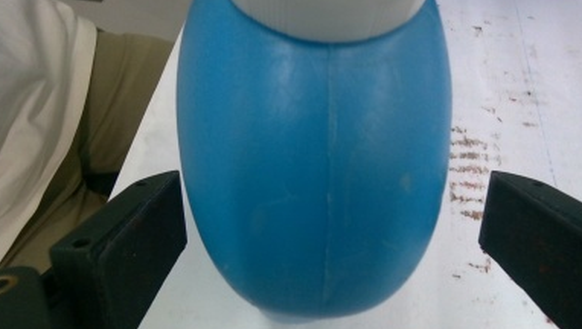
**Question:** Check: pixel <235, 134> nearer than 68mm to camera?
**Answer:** Yes

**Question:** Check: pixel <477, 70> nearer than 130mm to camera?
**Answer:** No

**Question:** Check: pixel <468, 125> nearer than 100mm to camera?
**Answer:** No

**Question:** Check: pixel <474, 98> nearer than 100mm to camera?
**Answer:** No

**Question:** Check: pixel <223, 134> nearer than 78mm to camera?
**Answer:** Yes

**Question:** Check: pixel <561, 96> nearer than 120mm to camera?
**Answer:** No

